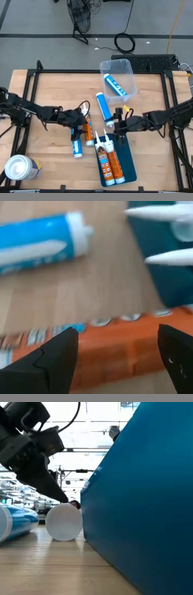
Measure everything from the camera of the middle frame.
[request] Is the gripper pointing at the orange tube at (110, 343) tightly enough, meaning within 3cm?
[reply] yes
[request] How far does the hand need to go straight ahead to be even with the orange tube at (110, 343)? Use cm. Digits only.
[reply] 1.0
